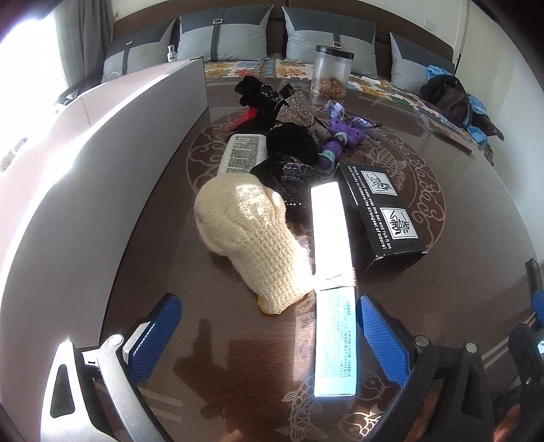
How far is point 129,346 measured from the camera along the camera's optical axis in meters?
0.061

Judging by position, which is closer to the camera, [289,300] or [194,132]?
[289,300]

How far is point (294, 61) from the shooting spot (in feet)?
2.772

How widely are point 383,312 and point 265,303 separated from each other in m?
0.074

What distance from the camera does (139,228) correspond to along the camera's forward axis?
17.3 centimetres

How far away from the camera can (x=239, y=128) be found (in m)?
0.236

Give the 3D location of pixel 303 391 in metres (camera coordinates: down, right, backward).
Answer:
(0.103, 0.025, -0.109)

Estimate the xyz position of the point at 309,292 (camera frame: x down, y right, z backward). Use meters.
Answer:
(0.042, 0.032, -0.148)

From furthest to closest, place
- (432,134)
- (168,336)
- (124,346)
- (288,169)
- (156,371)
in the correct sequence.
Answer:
(432,134), (288,169), (156,371), (168,336), (124,346)

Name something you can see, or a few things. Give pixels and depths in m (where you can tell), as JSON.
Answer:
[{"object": "clear jar", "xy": [332, 71]}, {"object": "purple toy", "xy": [340, 143], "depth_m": 0.223}, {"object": "black box", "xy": [381, 218], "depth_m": 0.145}, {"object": "cream knitted mitten", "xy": [252, 235], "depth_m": 0.129}, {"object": "long white carton", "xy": [333, 289], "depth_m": 0.115}, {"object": "grey storage box", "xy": [102, 163], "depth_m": 0.115}]

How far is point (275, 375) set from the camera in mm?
116

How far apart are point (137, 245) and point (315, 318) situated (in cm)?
16.1

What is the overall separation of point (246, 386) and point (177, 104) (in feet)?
0.995

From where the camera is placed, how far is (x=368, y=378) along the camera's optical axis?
0.367ft

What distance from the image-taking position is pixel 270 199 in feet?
0.478

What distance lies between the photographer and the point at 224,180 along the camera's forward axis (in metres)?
0.136

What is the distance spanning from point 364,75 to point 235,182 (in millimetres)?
1280

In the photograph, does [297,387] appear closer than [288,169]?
Yes
